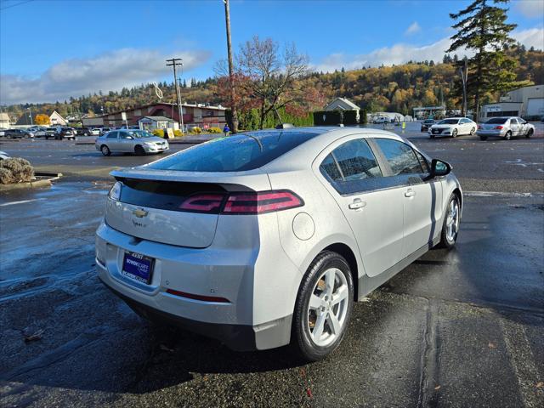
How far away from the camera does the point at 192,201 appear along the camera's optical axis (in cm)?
236

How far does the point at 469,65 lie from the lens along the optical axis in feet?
181

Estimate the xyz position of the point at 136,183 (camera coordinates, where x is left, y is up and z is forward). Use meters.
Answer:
(0.98, 0.15, 2.75)

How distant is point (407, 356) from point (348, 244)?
0.90 meters

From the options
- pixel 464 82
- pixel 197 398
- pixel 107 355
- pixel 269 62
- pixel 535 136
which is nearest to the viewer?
pixel 197 398

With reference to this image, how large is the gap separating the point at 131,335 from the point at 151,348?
0.31 m

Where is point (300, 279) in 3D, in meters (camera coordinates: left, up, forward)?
(-0.18, -0.47, 2.39)

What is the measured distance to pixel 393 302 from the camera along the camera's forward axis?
11.8 feet

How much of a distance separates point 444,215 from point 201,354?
3.31 meters

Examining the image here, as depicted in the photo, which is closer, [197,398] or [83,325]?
[197,398]

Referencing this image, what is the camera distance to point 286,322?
93.4 inches

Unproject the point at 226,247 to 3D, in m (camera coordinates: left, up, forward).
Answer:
(0.26, -0.25, 2.21)

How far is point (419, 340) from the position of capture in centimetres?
292

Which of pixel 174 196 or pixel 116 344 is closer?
pixel 174 196

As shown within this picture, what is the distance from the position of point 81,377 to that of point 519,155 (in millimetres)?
18359

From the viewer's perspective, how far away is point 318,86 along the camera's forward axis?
45344 mm

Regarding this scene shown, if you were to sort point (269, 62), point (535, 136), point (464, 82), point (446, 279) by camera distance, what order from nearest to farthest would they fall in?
point (446, 279)
point (535, 136)
point (269, 62)
point (464, 82)

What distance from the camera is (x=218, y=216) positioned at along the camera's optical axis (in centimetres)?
225

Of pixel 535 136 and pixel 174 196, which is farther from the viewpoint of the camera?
pixel 535 136

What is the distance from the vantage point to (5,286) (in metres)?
4.17

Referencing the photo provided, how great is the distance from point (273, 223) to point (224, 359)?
1.18m

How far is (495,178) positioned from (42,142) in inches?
2116

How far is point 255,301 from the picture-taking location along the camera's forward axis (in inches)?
87.2
